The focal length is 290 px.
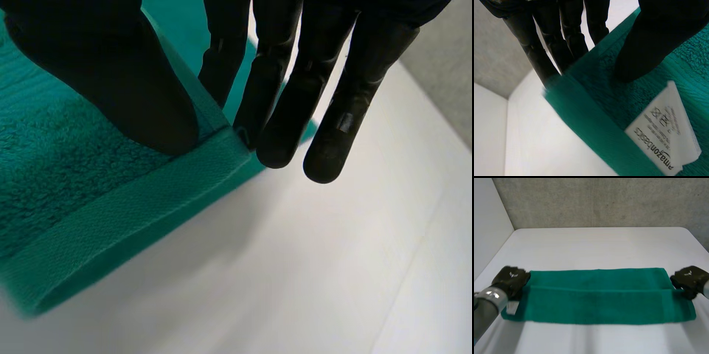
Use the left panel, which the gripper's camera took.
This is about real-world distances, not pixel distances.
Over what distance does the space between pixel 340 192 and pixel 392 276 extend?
0.09m

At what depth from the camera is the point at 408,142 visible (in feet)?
1.35

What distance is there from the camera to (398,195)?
33.7 centimetres

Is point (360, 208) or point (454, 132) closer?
point (360, 208)

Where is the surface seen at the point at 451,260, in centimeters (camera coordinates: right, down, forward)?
(25.9, 10.2, 34.1)

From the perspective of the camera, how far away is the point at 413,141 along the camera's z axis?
42.8 centimetres

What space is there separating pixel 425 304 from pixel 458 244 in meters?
0.12

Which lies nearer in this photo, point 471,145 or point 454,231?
point 454,231

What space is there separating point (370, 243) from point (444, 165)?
10.75 inches

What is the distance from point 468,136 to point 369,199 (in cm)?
42.6

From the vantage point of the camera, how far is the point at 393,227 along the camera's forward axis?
12.12 inches

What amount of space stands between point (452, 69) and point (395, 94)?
166 millimetres

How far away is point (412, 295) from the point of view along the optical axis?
0.28 meters

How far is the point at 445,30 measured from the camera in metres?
0.53

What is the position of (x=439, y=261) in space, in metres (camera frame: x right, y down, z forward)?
(0.235, 0.099, 0.328)

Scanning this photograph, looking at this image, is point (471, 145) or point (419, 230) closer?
point (419, 230)

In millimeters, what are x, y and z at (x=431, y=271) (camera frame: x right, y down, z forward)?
(216, 106, 314)

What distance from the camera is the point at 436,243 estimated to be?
339mm

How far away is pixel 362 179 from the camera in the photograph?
12.38 inches

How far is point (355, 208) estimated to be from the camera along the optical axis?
0.29 m
